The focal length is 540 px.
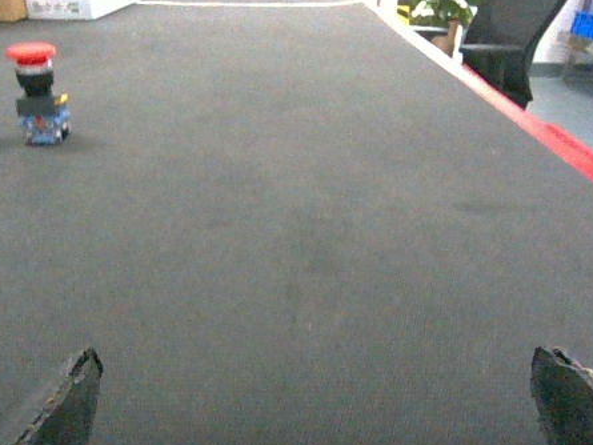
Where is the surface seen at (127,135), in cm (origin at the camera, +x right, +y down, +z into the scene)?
(-15.4, -7.9, 48.5)

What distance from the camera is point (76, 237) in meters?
0.322

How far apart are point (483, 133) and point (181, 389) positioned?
1.354 feet

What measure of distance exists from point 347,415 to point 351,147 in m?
0.300

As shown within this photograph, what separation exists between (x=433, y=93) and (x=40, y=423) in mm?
656

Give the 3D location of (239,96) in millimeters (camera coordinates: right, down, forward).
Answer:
(-67, -145, 625)

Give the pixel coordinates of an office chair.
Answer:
(515, 1)

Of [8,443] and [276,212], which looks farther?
[276,212]

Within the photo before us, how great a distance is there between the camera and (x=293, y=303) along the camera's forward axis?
0.904 ft

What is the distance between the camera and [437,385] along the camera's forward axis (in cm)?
23.6

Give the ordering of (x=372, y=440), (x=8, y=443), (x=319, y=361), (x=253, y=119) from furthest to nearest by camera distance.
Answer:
(x=253, y=119) > (x=319, y=361) > (x=372, y=440) > (x=8, y=443)

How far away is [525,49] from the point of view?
2.091 m

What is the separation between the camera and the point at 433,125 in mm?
550

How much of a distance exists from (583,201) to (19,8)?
110.2 cm

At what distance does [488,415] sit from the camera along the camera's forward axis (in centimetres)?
22.5

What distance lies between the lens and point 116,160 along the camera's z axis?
0.431 meters

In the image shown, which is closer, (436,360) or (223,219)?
(436,360)

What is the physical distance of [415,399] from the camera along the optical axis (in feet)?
0.752
